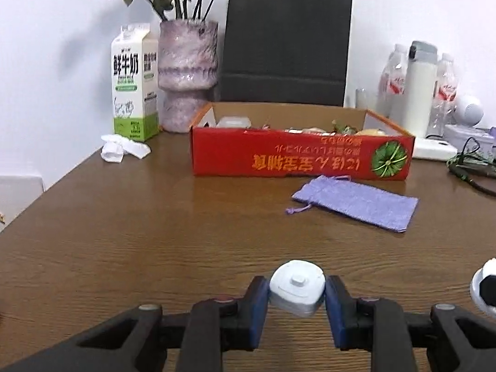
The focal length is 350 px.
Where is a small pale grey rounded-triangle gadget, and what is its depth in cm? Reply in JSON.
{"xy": [297, 291], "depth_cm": 13.7}
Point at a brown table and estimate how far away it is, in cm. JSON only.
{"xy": [125, 223], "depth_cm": 34.3}
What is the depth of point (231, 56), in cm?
63.6
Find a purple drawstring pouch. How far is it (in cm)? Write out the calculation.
Pixel: (359, 208)
Endpoints: (301, 187), (411, 217)
Size in the image = √((411 - 301)² + (217 - 187)²) = 114 px
Real size ≈ 14.2 cm
Depth = focal length · real size / size in the image = 350 · 14.2 / 114 = 43.6 cm
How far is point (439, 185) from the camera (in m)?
0.52
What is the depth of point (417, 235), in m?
0.37
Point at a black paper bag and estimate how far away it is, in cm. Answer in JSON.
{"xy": [287, 47], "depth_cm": 64.1}
